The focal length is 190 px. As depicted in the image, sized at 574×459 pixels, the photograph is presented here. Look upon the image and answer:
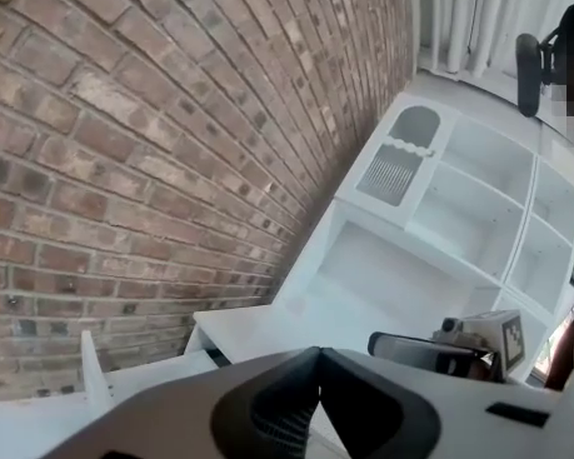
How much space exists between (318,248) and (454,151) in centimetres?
89.5

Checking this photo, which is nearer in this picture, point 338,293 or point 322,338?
point 322,338

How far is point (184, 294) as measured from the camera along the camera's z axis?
54.0 cm

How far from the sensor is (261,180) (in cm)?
60.3

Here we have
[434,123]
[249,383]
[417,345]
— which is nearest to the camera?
[249,383]

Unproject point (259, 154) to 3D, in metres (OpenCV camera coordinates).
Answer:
(-0.082, -0.218, 0.546)

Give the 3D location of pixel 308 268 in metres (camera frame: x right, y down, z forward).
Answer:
(0.094, 0.174, 0.828)

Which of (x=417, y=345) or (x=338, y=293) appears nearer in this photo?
(x=417, y=345)

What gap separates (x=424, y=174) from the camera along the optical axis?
58.6 cm

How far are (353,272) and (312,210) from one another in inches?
14.45

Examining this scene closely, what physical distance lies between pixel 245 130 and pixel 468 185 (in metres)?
0.814

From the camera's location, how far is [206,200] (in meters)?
0.487

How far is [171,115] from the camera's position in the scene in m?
0.333

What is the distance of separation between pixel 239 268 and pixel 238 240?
0.411 ft

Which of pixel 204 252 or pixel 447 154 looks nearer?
pixel 204 252

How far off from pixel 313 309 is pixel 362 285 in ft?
0.899

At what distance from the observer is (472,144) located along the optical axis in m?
0.634

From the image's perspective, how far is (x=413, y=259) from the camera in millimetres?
755

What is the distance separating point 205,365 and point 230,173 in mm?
531

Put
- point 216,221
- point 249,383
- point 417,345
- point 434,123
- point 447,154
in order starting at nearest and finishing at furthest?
point 249,383, point 417,345, point 216,221, point 434,123, point 447,154

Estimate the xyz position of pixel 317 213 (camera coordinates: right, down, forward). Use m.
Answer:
(0.154, -0.086, 0.973)

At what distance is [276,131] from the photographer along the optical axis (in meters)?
0.551

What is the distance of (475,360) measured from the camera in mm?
99
